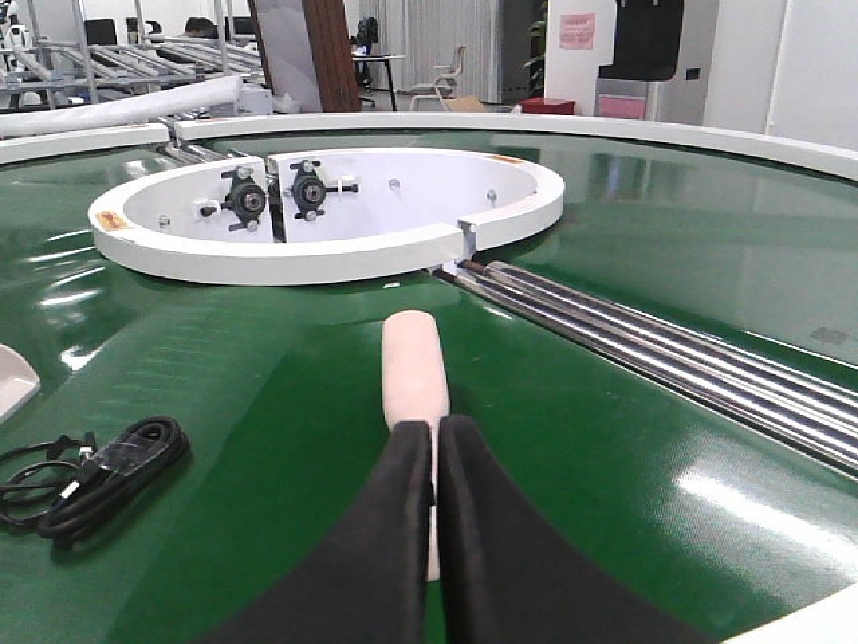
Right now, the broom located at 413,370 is 27.9 cm from the gripper tips.
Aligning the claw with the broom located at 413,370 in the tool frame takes 0.8 cm to the left and 11.2 cm down.
